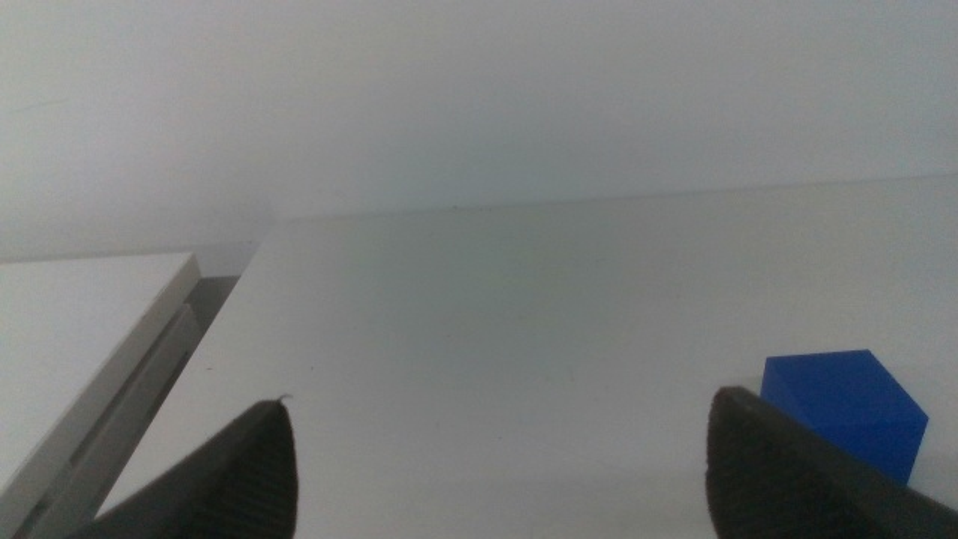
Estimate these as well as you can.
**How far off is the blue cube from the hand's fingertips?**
23.6 cm.

